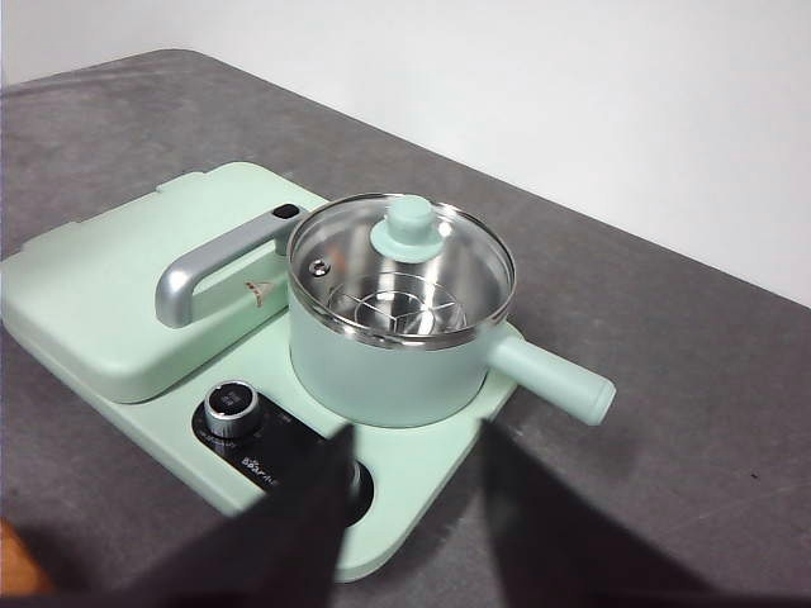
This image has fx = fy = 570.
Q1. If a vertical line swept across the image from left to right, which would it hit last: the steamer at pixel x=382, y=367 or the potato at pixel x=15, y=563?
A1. the steamer

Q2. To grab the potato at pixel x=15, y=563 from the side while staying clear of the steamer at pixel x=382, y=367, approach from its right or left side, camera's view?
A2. left

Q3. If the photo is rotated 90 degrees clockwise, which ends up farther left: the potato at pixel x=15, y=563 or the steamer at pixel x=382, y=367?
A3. the potato

